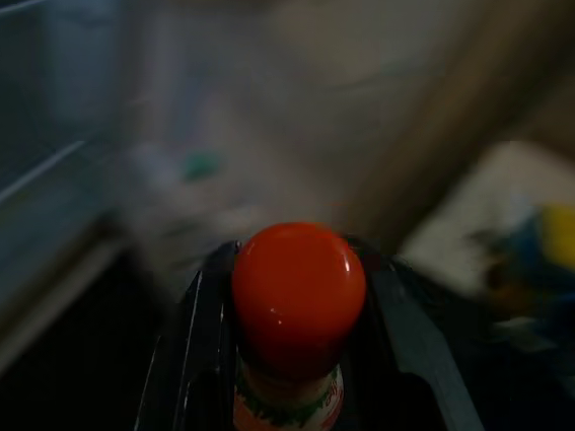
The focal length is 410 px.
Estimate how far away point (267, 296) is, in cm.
7.2
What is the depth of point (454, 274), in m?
1.035
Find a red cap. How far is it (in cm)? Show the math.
Position in the image: (298, 278)
Edge pixels: (299, 223), (299, 378)
Size in the image = 378 - 223 = 155 px
Physical size ≈ 2.9 cm
Distance from the camera = focal length * physical size / size in the image = 410 * 2.9 / 155 = 7.7 cm
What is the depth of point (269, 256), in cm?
7.7
